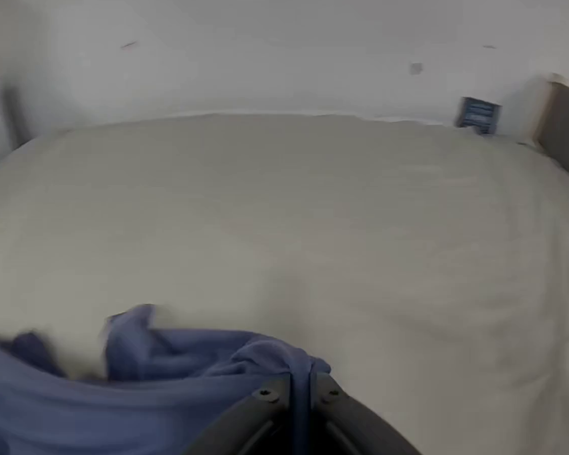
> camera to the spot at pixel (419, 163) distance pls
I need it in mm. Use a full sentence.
The camera is separated from the spot at pixel (419, 163) by 604 millimetres.
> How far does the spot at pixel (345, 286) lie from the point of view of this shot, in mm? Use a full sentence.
The spot at pixel (345, 286) appears at a camera distance of 331 millimetres.
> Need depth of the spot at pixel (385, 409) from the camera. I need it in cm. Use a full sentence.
The spot at pixel (385, 409) appears at a camera distance of 22.0 centimetres.
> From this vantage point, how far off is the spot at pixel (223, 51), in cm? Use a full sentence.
The distance between the lens and the spot at pixel (223, 51) is 80.8 centimetres.
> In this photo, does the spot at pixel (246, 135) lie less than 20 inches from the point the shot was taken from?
No.
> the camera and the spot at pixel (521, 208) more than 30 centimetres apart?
Yes.
